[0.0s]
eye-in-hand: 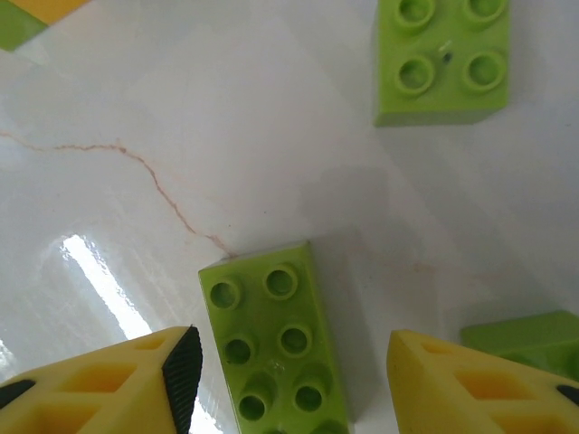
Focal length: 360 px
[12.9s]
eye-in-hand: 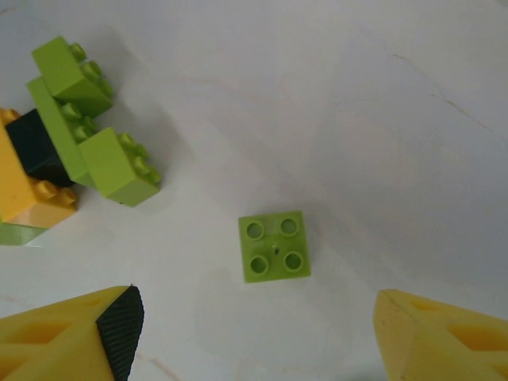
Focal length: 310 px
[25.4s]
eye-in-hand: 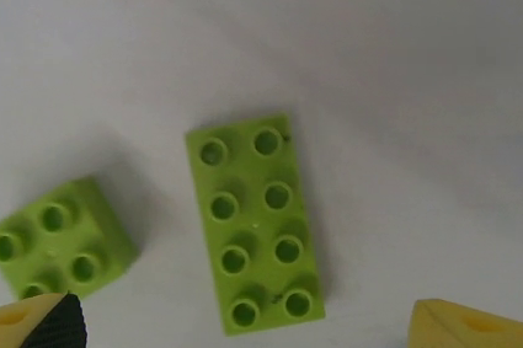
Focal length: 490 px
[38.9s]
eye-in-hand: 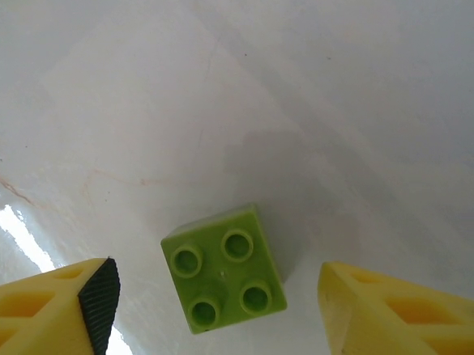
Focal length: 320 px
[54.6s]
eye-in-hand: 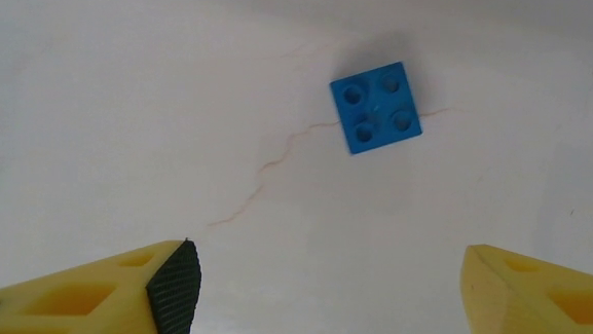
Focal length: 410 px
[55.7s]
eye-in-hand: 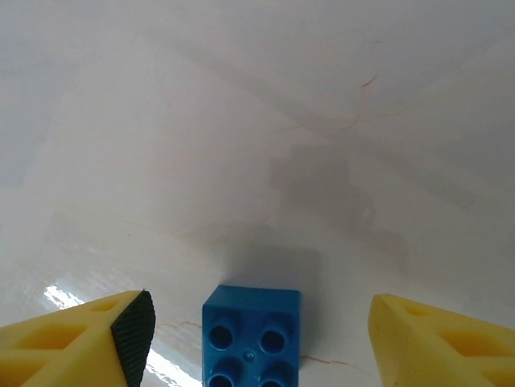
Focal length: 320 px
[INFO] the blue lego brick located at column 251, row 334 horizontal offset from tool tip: 0.3 centimeters left.
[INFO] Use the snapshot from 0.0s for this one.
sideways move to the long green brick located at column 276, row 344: 0.5 centimeters left.
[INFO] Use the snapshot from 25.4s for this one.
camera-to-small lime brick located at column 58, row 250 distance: 13.7 centimeters.
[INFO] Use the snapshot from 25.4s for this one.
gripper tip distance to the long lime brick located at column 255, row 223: 5.1 centimeters.
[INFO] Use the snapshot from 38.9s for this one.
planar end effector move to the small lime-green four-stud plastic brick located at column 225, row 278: 0.2 centimeters right / 0.3 centimeters down.
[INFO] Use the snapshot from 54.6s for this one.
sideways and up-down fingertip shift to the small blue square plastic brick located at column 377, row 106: 2.0 centimeters right / 0.3 centimeters up.
